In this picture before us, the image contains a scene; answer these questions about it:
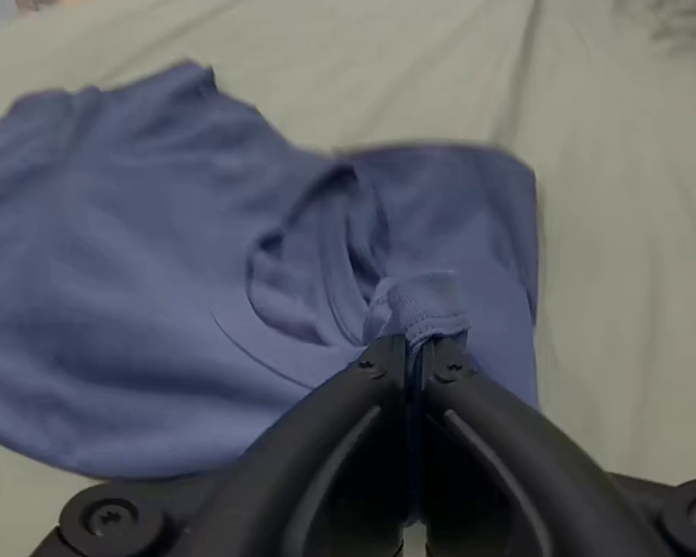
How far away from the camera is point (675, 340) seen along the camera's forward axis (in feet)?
0.616

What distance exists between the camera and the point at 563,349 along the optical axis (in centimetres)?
20.0

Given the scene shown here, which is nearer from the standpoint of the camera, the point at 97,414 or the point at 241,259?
the point at 97,414

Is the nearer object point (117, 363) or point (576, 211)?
point (117, 363)

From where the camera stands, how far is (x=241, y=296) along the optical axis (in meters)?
0.218

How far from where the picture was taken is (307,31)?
486 millimetres

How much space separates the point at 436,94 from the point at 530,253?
20.8 cm

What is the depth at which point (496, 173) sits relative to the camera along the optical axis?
260mm

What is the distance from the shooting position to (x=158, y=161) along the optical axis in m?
0.299

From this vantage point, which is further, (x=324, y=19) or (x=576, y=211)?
(x=324, y=19)

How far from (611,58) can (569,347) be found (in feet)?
1.291

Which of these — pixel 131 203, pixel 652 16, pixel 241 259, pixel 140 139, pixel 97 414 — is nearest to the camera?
pixel 97 414

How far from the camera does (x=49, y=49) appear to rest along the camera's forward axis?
58.3 centimetres

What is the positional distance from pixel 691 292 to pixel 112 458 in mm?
305

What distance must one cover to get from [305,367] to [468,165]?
17.5 cm

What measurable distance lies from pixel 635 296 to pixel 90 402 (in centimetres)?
27.8

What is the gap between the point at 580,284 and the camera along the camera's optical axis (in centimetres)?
22.1

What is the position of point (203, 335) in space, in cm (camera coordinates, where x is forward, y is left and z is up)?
(17.7, 6.1, -2.6)

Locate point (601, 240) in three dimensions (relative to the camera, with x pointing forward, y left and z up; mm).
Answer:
(237, -158, 17)

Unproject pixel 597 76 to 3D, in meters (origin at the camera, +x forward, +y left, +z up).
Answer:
(0.360, -0.263, 0.202)

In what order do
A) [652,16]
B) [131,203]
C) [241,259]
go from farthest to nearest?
[652,16] → [131,203] → [241,259]

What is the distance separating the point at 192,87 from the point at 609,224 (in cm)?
37.6

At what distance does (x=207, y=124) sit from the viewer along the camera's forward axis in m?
0.325
